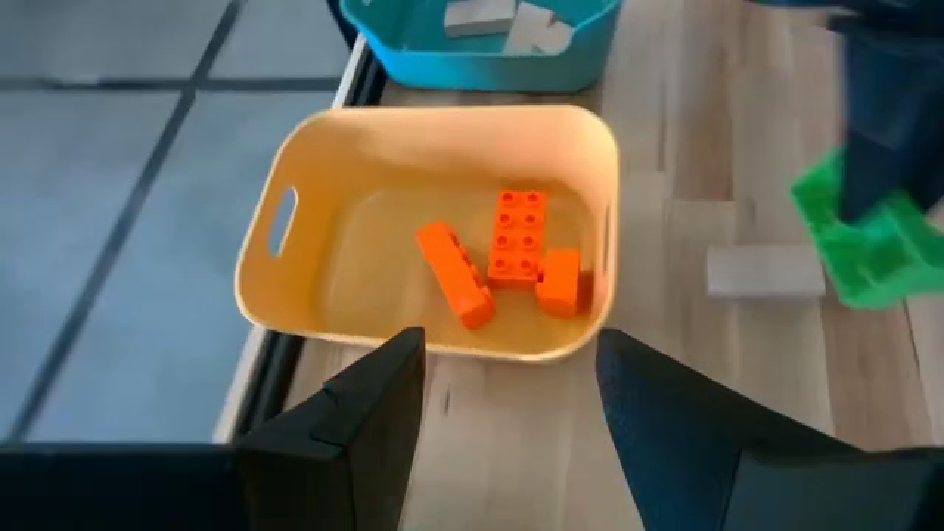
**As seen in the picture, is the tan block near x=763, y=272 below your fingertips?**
No.

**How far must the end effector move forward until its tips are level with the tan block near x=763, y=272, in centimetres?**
Estimated 17.6 cm.

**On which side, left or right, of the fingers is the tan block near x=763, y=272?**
My answer: right.

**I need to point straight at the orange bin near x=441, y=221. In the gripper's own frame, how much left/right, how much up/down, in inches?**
Move the gripper 1.3 in to the left and 0.8 in down.

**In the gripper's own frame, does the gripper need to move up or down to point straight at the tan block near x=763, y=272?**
For pointing at the tan block near x=763, y=272, the required vertical shift in the gripper frame is down.

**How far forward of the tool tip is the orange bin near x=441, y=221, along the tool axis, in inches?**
8.1 in or so.

